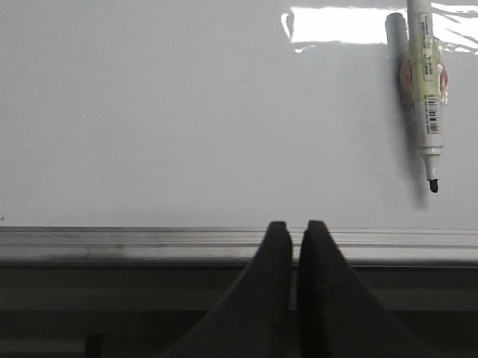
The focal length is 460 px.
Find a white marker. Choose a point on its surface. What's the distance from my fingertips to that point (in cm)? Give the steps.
Where the fingertips would meet: at (296, 254), depth ≈ 11.6 cm
White marker: at (421, 49), depth ≈ 28.2 cm
Forward = object depth − fingertip depth = 28.2 − 11.6 = 16.6 cm
Right of the fingertips ≈ 7.7 cm
Down from the fingertips ≈ -7.9 cm
Straight-line distance = √(forward² + right² + down²) = √(16.6² + 7.7² + (-7.9)²) = 19.9 cm
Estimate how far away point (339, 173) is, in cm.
28.4
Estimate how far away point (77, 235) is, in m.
0.259
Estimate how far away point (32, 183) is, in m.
0.268
